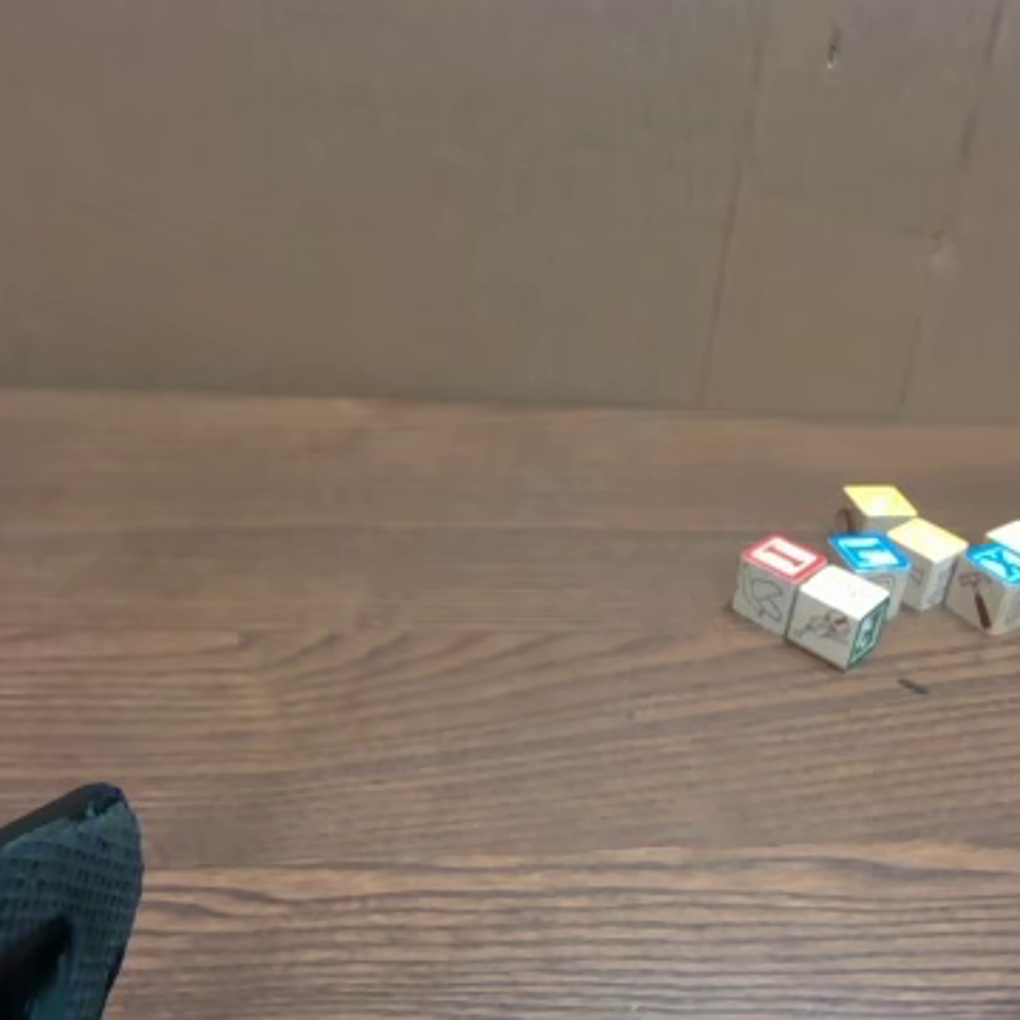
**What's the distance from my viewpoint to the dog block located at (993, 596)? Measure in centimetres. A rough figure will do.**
43 cm.

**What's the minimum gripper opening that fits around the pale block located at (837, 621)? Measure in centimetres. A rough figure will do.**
4 cm.

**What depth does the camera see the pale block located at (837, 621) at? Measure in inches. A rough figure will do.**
15 in.

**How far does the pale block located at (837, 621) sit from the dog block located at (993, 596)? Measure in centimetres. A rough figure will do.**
9 cm.

